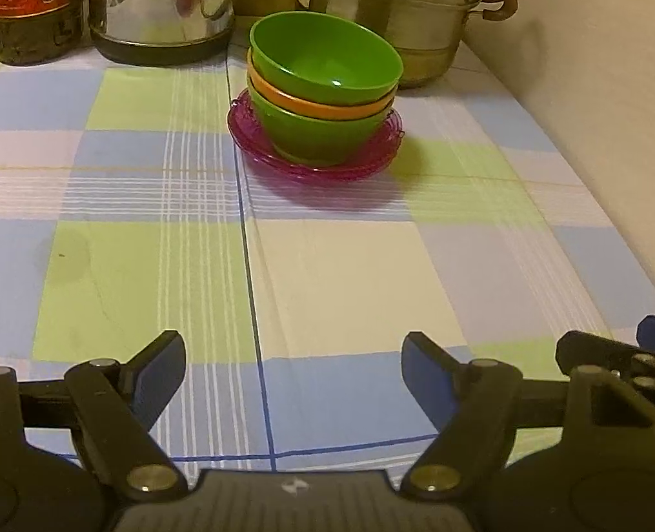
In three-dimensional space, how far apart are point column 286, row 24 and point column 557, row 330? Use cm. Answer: Close to 41.2 cm.
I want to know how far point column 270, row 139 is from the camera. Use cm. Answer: 46.8 cm or so.
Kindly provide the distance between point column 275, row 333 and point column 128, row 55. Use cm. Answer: That's roughly 46.6 cm.
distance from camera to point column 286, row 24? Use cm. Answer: Estimated at 45.4 cm.
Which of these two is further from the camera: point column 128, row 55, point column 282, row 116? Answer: The more distant is point column 128, row 55.
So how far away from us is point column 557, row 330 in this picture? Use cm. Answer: 42.5 cm or so.
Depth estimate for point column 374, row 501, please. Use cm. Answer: It's roughly 5.9 cm from the lens.
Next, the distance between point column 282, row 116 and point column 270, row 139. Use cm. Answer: I get 5.3 cm.
